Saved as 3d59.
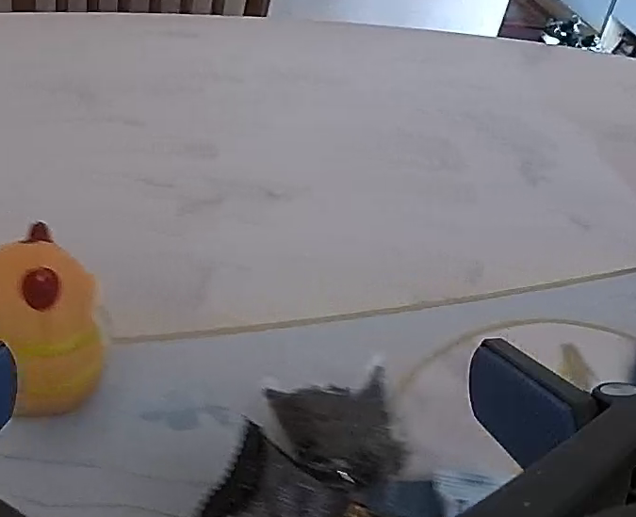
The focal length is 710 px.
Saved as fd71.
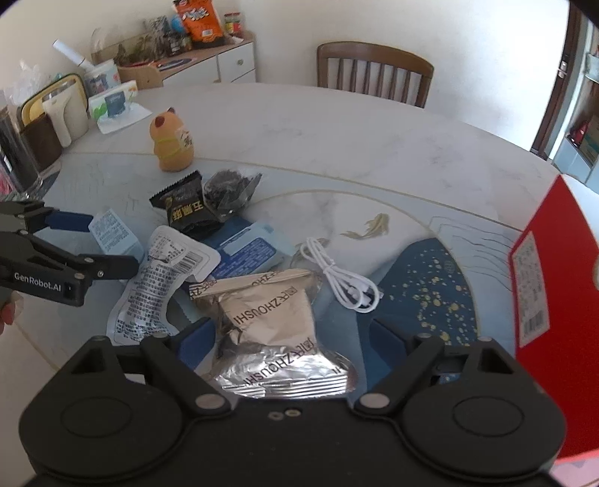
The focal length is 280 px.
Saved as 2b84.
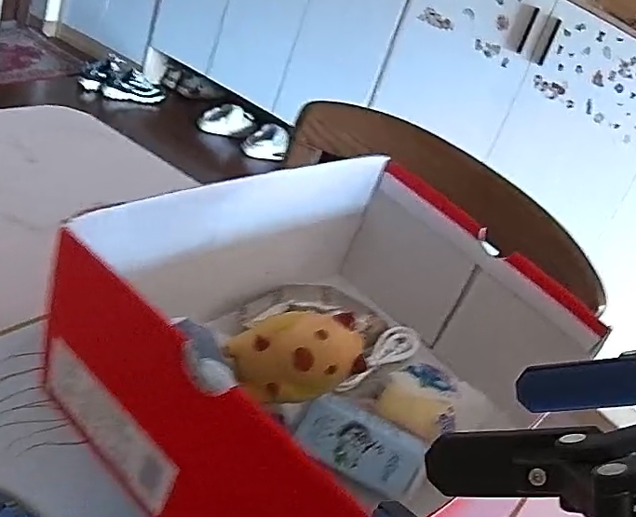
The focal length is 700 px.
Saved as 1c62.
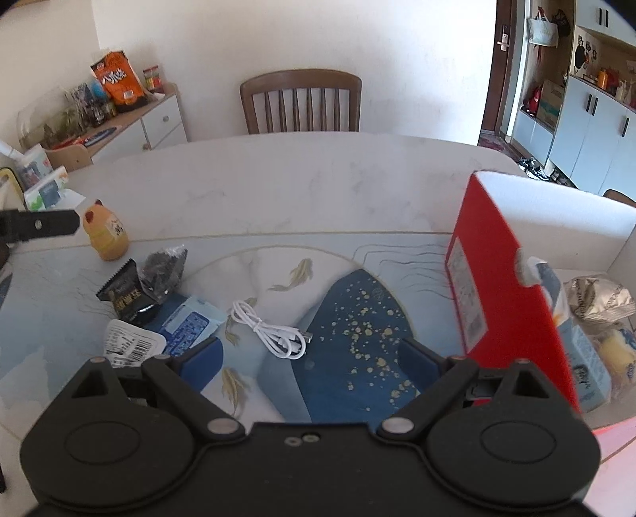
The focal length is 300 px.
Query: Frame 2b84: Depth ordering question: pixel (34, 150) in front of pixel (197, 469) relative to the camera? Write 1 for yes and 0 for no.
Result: 0
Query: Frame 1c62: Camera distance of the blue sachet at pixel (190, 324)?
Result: Approximately 23.7 centimeters.
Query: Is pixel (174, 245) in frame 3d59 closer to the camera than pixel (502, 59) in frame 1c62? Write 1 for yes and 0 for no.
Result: 1
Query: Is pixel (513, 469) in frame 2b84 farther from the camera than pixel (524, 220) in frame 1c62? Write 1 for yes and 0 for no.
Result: 0
